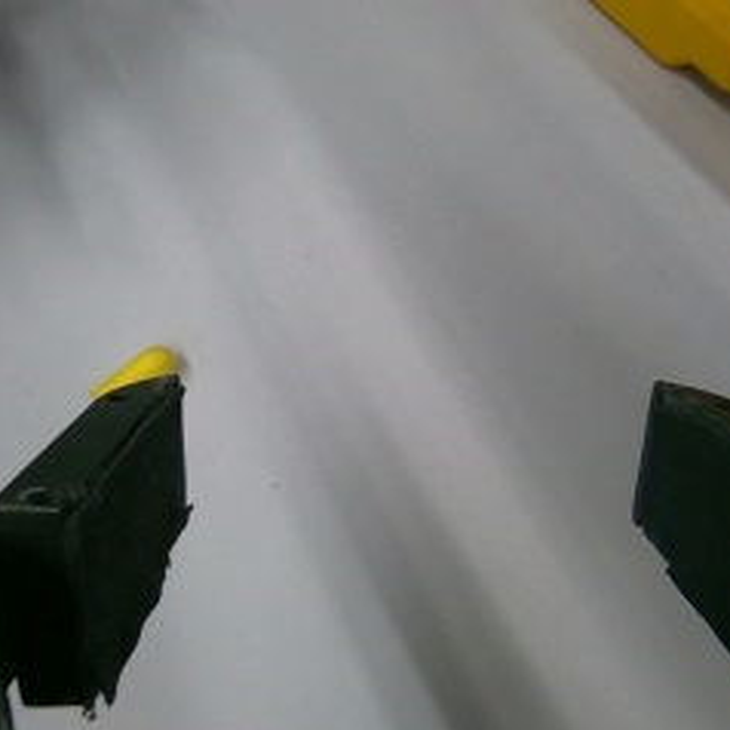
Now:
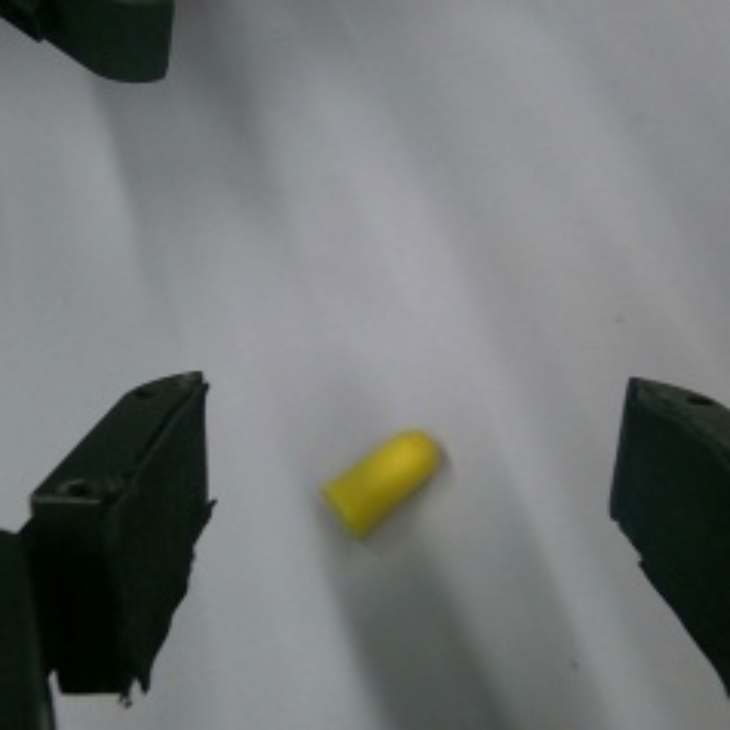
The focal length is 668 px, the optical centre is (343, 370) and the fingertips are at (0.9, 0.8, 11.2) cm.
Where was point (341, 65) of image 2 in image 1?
[116, 100]
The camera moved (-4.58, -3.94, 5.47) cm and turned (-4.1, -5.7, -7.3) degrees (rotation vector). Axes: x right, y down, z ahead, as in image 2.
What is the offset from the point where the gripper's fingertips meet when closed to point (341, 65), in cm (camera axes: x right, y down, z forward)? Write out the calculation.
Same point in image 1: (116, 100)
Lens distortion: small
Without the rotation = (116, 100) rotated by (4.1, 5.7, 7.3) degrees = (221, 28)
Shift in x = 221 - 341 = -120 px
Pixels from centre = 221 - 343 = -122 px
Depth = (focal length × move right - pixels from centre × move ahead) / shift = (668 × (-4.58) - (-122) × 5.47) / (-120) = (-3059.44 - (-667.34)) / (-120) = -2392.1 / (-120) = 19.9 cm
Right of the camera = (x - centre x) × depth / focal length = (341 - 343) × 19.9 / 668 = -0.1 cm
Down from the camera = (y - centre y) × depth / focal length = (65 - 370) × 19.9 / 668 = -9.1 cm
Offset = (right, down, depth) - fingertips = (-0.1, -9.1, 19.9) - (0.9, 0.8, 11.2) = (-1.0, -9.9, 8.7) cm
Would closing now pinch that exact spot? no
